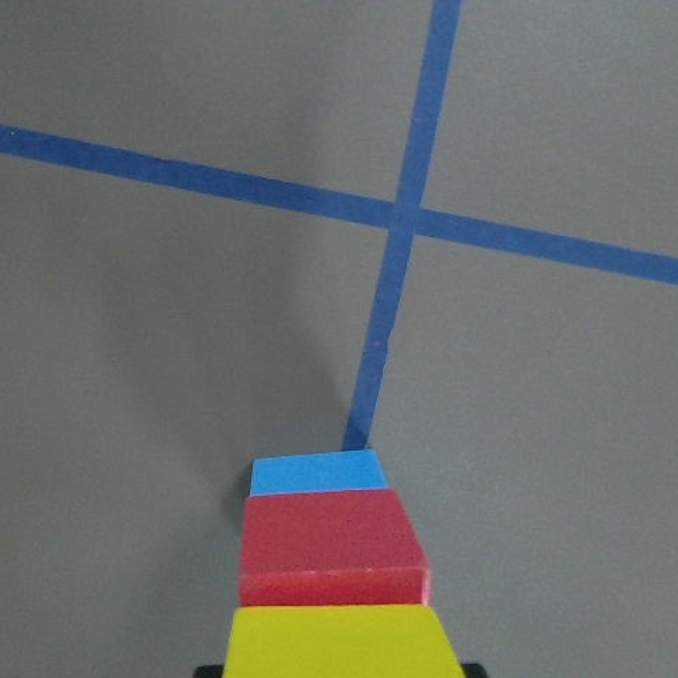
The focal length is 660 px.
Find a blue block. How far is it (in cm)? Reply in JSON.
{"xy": [328, 472], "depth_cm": 23.9}
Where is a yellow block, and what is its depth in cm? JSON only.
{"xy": [335, 641], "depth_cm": 14.7}
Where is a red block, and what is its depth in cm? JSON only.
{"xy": [315, 547], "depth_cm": 18.1}
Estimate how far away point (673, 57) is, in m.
0.240
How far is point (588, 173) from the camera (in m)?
0.247
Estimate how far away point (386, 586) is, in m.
0.170
